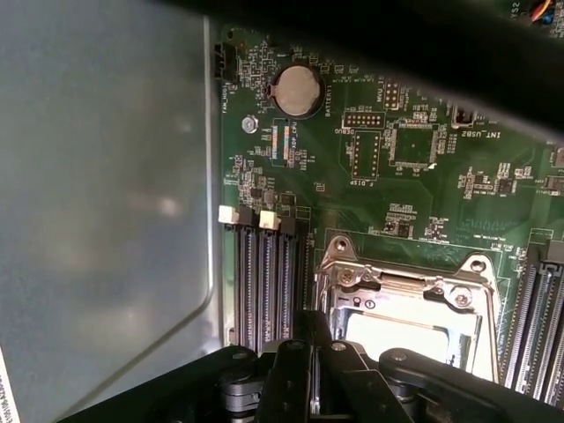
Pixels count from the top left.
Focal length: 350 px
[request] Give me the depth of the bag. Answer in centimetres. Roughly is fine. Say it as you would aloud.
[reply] No bag visible.
[request] Point to the coin battery.
[reply] 298,91
